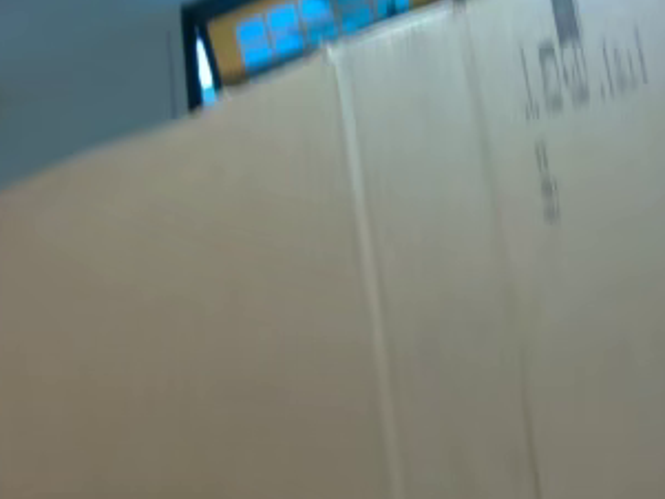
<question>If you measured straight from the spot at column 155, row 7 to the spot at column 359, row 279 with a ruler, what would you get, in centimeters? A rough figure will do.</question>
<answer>approximately 191 cm</answer>
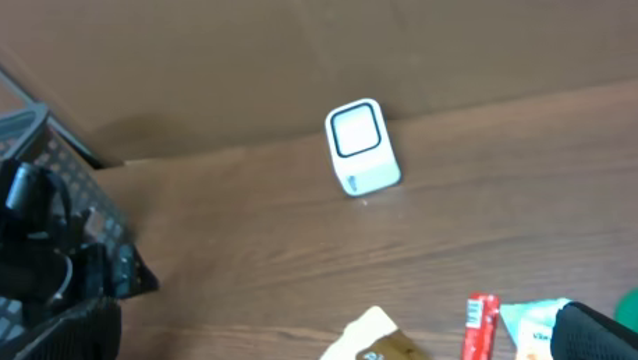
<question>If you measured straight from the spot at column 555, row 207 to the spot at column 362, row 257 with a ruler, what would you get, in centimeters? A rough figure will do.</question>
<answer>approximately 26 cm</answer>
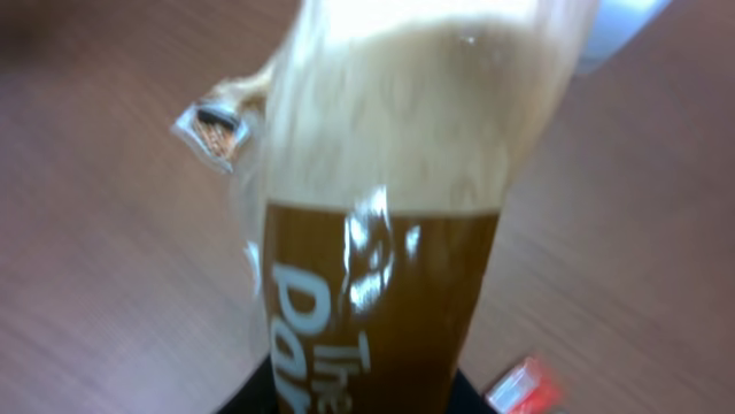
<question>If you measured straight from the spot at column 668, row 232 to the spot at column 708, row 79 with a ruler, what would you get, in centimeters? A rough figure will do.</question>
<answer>approximately 12 cm</answer>
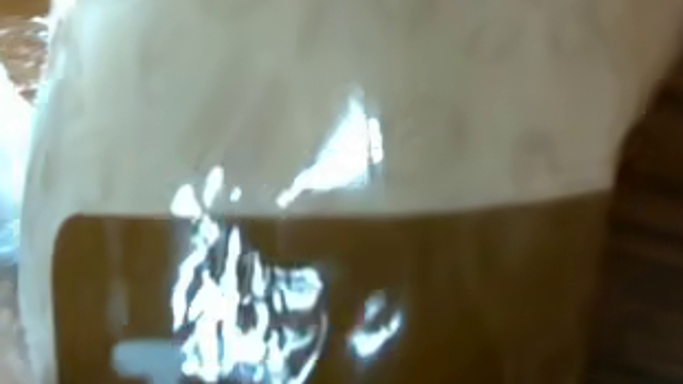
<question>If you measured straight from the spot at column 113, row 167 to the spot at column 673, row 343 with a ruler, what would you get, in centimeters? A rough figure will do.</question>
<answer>approximately 7 cm</answer>
